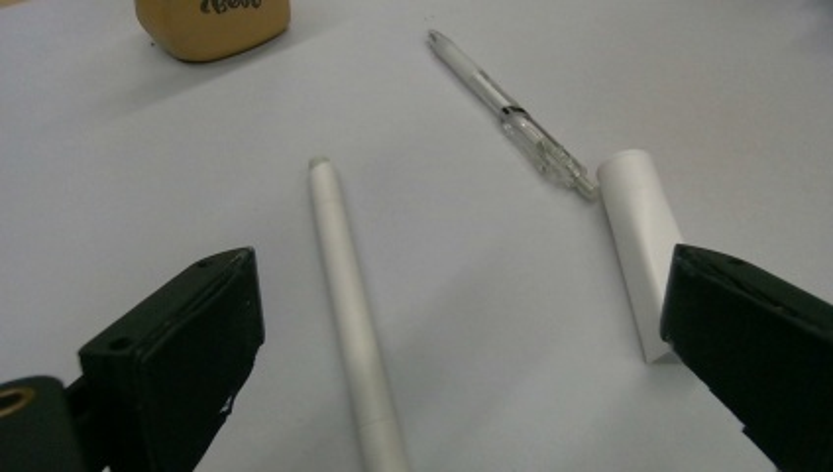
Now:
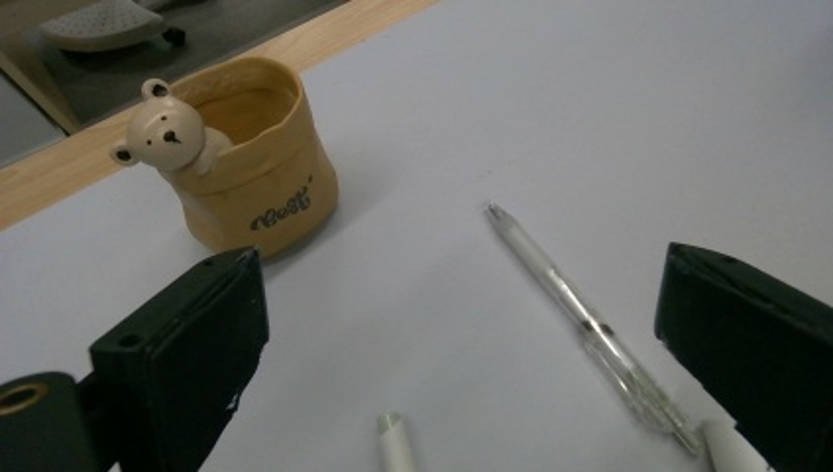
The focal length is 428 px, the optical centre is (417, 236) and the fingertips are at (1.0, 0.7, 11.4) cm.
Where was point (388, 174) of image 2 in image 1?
[338, 11]
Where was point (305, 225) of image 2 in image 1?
[254, 29]
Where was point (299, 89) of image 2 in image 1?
out of view
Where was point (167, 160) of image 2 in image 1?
out of view
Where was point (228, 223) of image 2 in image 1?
out of view
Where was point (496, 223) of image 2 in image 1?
[434, 45]
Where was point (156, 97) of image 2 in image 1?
out of view
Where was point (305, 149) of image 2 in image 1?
out of view
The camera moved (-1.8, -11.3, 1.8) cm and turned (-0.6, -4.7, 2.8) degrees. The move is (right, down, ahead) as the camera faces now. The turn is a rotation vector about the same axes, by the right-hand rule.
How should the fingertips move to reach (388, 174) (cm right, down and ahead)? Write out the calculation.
Same point in image 1: (338, 11)
Lens distortion: small
Corrected for the turn = (338, 11) rotated by (0.6, 4.7, -2.8) degrees = (363, 11)
Parallax in y = 11 - 174 = -163 px
Pixels from centre = 11 - 236 = -225 px
Depth = (focal length * move down - pixels from centre * move ahead) / parallax = (428 * (-11.3) - (-225) * 1.8) / (-163) = (-4836.4 - (-405)) / (-163) = -4431.4 / (-163) = 27.2 cm
Right of the camera = (x - centre x) * depth / focal length = (388 - 417) * 27.2 / 428 = -1.8 cm
Down from the camera = (y - centre y) * depth / focal length = (174 - 236) * 27.2 / 428 = -3.9 cm
From the fingertips = (right, down, depth) - fingertips = (-1.8, -3.9, 27.2) - (1.0, 0.7, 11.4) = (-2.8, -4.6, 15.8) cm
Between the fingers? no
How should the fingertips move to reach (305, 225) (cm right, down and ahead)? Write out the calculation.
Same point in image 1: (254, 29)
Lens distortion: small
Corrected for the turn = (254, 29) rotated by (0.6, 4.7, -2.8) degrees = (283, 37)
Parallax in y = 37 - 225 = -188 px
Pixels from centre = 37 - 236 = -199 px
Depth = (focal length * move down - pixels from centre * move ahead) / parallax = (428 * (-11.3) - (-199) * 1.8) / (-188) = (-4836.4 - (-358.2)) / (-188) = -4478.2 / (-188) = 23.8 cm
Right of the camera = (x - centre x) * depth / focal length = (305 - 417) * 23.8 / 428 = -6.2 cm
Down from the camera = (y - centre y) * depth / focal length = (225 - 236) * 23.8 / 428 = -0.6 cm
From the fingertips = (right, down, depth) - fingertips = (-6.2, -0.6, 23.8) - (1.0, 0.7, 11.4) = (-7.2, -1.3, 12.4) cm
Between the fingers? no
